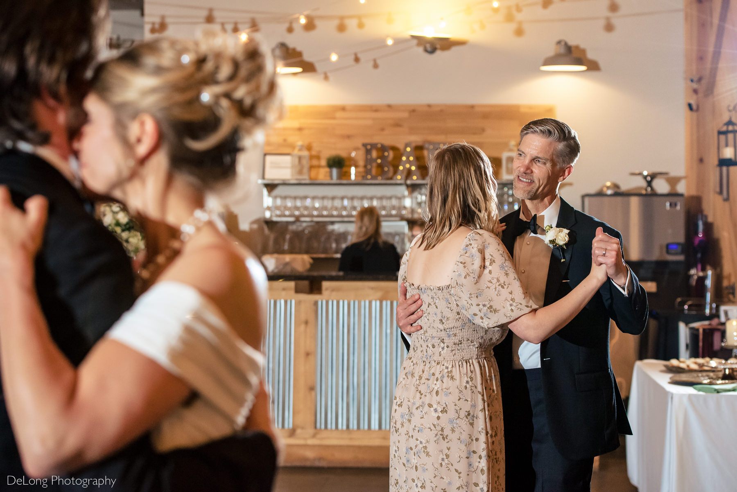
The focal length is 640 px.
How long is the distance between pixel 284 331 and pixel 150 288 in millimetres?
3689

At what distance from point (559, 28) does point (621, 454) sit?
470 cm

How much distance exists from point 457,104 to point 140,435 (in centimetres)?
695

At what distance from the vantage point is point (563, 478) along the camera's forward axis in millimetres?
2174

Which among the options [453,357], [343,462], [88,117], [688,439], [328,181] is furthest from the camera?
[328,181]

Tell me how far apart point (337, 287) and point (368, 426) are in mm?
986

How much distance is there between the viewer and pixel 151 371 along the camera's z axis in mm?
738

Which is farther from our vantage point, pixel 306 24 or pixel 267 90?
pixel 306 24

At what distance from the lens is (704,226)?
6.66 metres

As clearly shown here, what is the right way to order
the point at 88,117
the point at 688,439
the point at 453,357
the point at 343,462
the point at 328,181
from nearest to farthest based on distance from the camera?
the point at 88,117, the point at 453,357, the point at 688,439, the point at 343,462, the point at 328,181

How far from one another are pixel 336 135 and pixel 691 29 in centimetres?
408

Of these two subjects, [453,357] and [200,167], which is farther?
[453,357]

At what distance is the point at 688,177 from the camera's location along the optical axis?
7070 mm

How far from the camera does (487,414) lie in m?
2.05

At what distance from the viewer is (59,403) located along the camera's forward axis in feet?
2.27

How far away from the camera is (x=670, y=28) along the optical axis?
7.20 meters

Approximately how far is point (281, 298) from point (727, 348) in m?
3.04

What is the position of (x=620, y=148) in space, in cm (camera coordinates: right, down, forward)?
(284, -110, 721)

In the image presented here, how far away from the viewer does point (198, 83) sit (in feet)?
2.73

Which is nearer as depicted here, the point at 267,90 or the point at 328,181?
the point at 267,90

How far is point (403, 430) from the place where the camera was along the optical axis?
2.14 metres

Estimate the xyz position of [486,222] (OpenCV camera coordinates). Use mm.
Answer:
(383, -77, 2088)

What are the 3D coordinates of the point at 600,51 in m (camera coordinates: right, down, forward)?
(2.62, -2.19, 7.24)
